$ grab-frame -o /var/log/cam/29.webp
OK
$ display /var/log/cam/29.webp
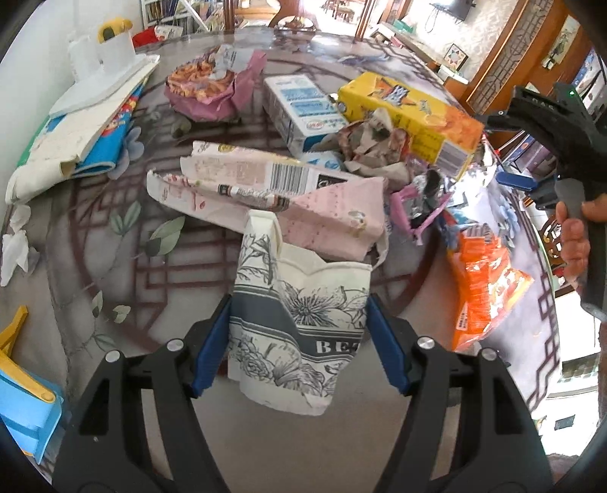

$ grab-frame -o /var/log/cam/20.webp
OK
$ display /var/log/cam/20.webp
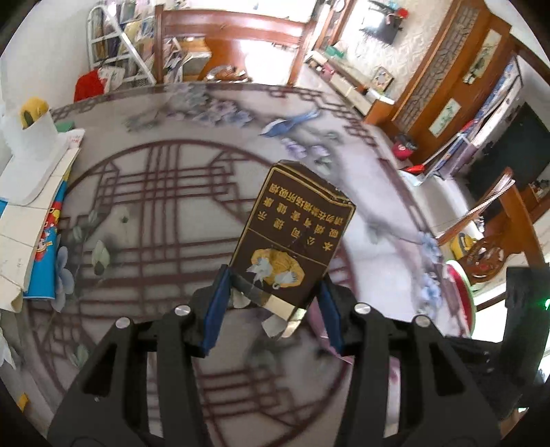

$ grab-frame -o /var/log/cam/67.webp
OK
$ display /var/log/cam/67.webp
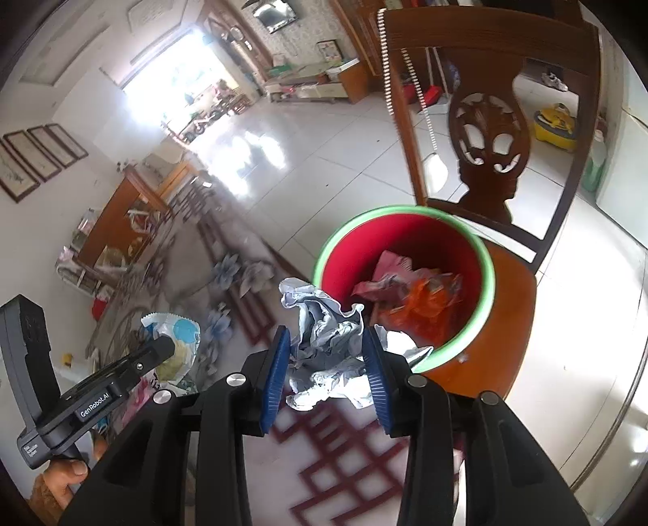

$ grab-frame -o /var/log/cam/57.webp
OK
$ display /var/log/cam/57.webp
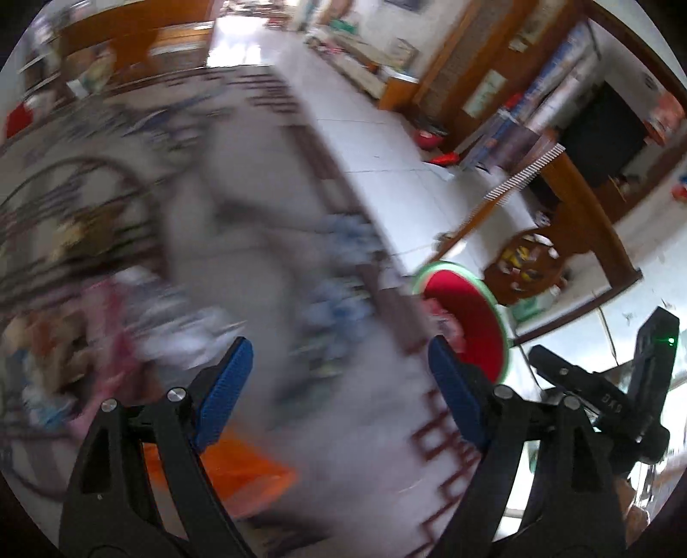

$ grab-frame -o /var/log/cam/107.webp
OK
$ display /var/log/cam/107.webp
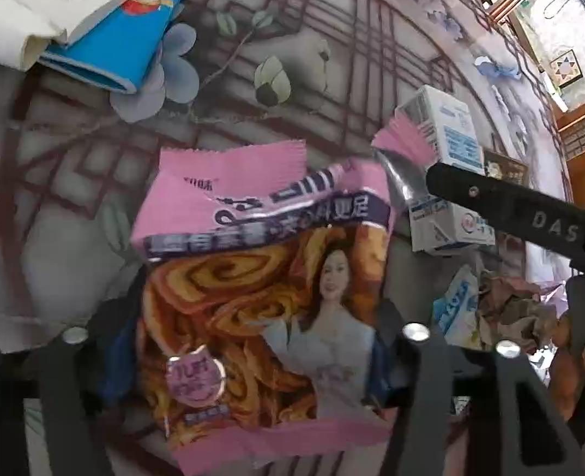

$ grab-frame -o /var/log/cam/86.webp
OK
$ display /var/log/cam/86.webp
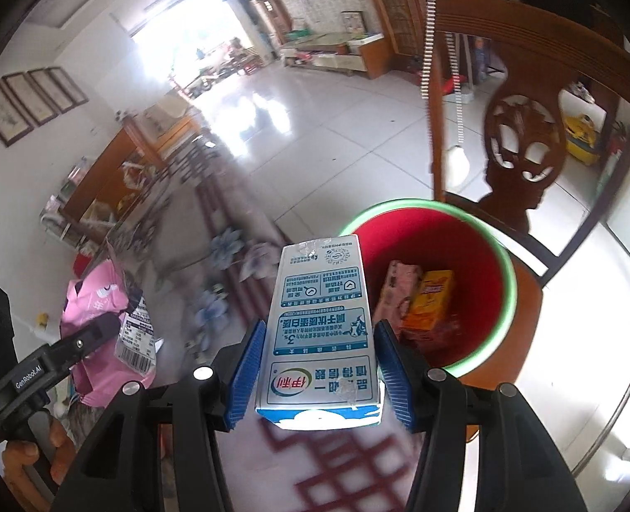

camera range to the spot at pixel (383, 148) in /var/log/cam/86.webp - 1391 millimetres
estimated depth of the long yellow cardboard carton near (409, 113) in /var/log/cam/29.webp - 158 millimetres
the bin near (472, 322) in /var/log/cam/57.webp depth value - 480 millimetres
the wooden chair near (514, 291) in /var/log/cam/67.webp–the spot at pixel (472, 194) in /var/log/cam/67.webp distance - 240 millimetres
